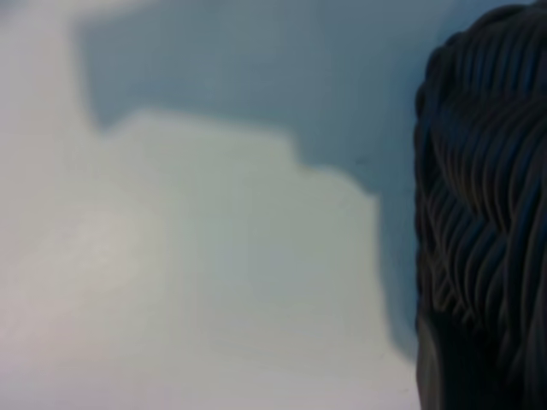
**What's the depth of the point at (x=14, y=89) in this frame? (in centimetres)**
Somewhere near 12.7 centimetres.

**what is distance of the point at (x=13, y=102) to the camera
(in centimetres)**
Looks like 12.9 centimetres.

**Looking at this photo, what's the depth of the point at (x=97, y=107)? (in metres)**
I'd estimate 0.134 metres.

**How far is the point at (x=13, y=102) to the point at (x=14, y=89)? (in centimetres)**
Somewhere around 0.4 centimetres.

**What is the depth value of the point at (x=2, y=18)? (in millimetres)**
Roughly 119 millimetres from the viewpoint.

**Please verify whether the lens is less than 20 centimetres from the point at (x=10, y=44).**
Yep.

